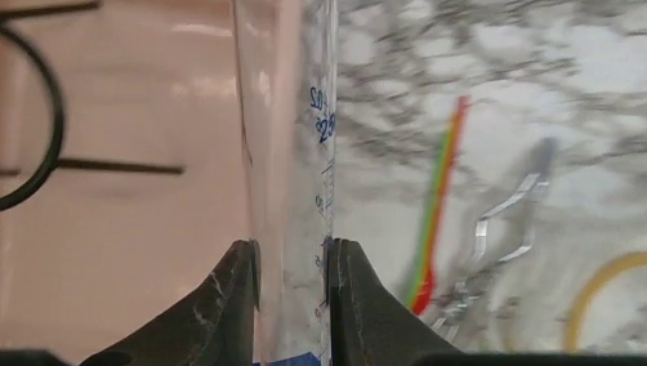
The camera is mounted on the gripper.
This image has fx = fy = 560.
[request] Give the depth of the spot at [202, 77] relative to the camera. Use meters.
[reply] 0.346
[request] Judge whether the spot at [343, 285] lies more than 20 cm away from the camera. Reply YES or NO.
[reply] NO
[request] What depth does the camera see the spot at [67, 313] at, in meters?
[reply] 0.365
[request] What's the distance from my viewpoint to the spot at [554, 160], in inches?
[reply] 13.7
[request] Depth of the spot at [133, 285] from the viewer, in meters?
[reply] 0.362
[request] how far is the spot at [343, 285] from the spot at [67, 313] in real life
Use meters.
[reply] 0.316
